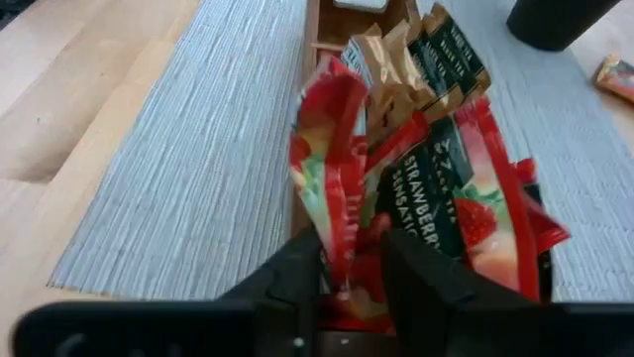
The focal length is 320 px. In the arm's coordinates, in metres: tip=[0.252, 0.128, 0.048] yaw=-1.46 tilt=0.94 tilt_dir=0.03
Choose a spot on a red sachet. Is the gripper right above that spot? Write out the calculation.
Red sachet: pixel (332, 170)
Going straight down, the gripper lands at: (349, 235)
Error right in the image ≈ -0.007 m
Error up in the image ≈ 0.015 m
Image right, in the arm's axes = (cos(yaw), sin(yaw)) = (cos(-1.46), sin(-1.46)) = (0.111, -0.994)
Image up, in the arm's axes = (-sin(yaw), cos(yaw)) = (0.994, 0.111)
Move = error right · image right + error up · image up = -0.007 · (0.111, -0.994) + 0.015 · (0.994, 0.111) = (0.014, 0.009) m
New position = tip + move = (0.252, 0.128) + (0.014, 0.009) = (0.266, 0.137) m
Distance to move = √(0.014² + 0.009²) = 0.017 m
Lined up (within 0.02 m)? 0.017 < 0.02, so yes
